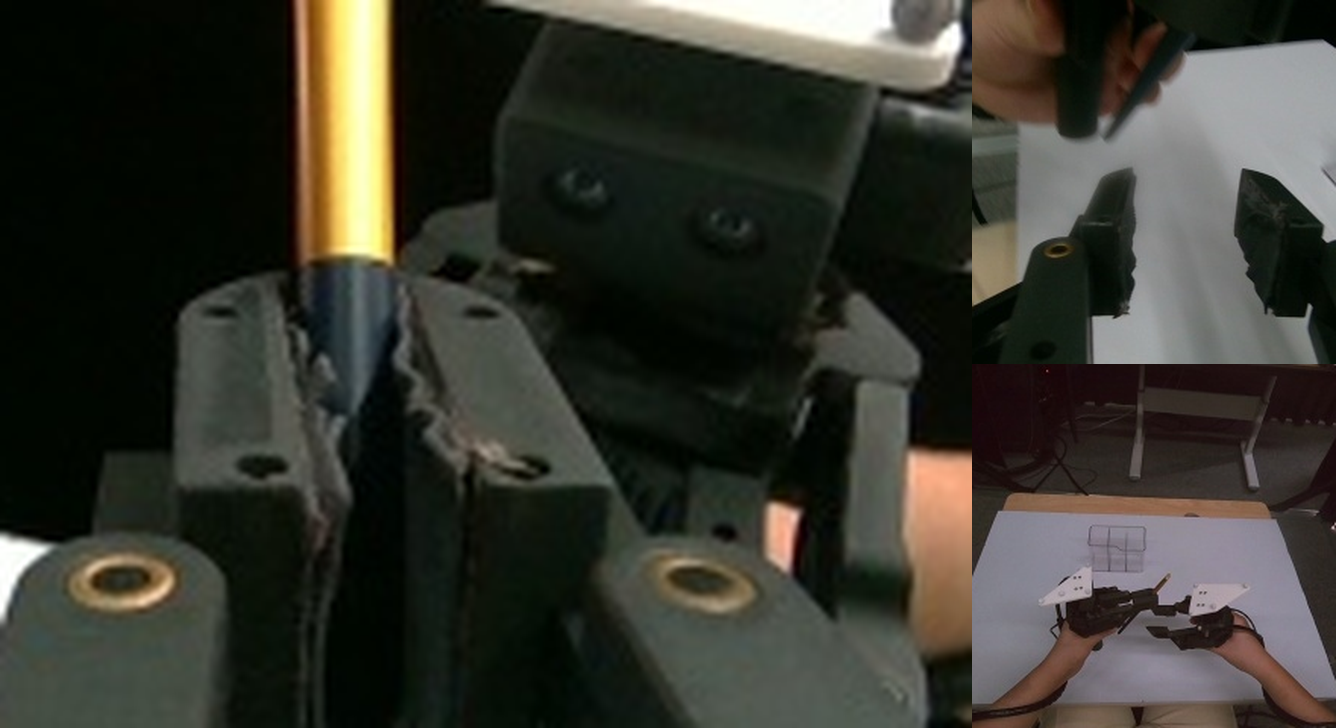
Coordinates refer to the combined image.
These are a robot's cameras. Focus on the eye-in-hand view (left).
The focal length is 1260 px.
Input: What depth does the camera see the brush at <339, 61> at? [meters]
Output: 0.104 meters
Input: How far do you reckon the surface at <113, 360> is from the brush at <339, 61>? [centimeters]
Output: 114.5 centimeters
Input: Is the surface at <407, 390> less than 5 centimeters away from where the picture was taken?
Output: no
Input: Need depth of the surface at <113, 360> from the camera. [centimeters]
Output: 119.3 centimeters
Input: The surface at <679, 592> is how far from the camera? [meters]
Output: 0.075 meters
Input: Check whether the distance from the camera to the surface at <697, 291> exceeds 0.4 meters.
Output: no
